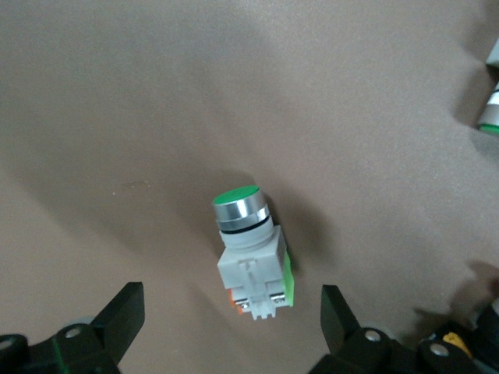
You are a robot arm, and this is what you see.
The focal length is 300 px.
Looking at the image, does the grey green-capped push-button near (251,252) sit to the right of the end effector? True or false?

True

what depth is the grey green-capped push-button near (251,252) at

0.141 m, roughly.

